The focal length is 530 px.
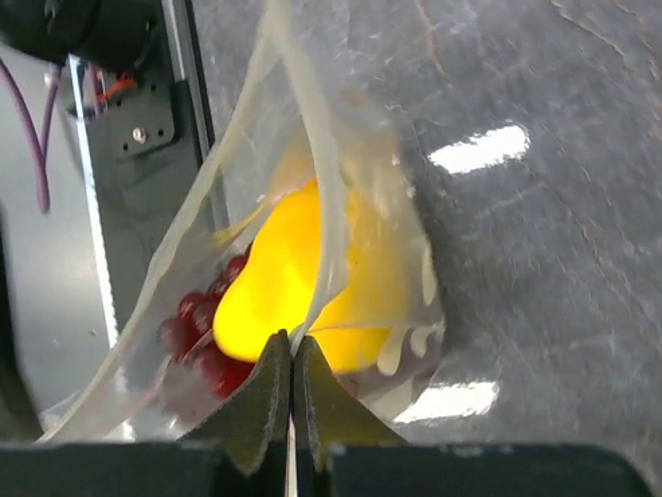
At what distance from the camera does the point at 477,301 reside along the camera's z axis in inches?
13.53

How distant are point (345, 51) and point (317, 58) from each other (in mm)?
22

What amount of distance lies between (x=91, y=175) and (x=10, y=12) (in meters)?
0.171

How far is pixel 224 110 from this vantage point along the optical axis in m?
0.425

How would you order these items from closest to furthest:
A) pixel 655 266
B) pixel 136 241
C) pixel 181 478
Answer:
pixel 181 478, pixel 655 266, pixel 136 241

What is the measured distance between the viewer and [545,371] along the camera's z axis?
32.6 cm

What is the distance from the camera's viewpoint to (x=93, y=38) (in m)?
0.397

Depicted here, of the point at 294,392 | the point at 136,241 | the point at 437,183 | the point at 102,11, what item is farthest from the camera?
the point at 136,241

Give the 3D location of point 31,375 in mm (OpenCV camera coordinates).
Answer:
(-301, 127, 503)

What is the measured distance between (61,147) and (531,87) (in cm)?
41.7

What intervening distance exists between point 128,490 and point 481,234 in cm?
33.3

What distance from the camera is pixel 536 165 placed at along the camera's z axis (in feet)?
1.095

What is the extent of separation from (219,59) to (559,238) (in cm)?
29.1

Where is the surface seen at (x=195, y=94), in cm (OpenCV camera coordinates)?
(-11.4, -12.9, 44.1)

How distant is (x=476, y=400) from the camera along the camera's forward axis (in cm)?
34.1

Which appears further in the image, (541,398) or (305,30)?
(305,30)

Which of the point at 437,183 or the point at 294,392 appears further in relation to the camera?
the point at 437,183

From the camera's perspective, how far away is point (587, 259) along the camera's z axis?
1.051ft

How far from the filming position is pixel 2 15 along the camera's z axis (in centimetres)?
33.0

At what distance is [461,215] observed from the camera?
13.79 inches

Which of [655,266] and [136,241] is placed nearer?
[655,266]

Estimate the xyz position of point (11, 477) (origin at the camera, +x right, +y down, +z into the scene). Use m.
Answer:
(-0.020, 0.014, 0.031)

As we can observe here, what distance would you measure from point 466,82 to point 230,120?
0.183 m
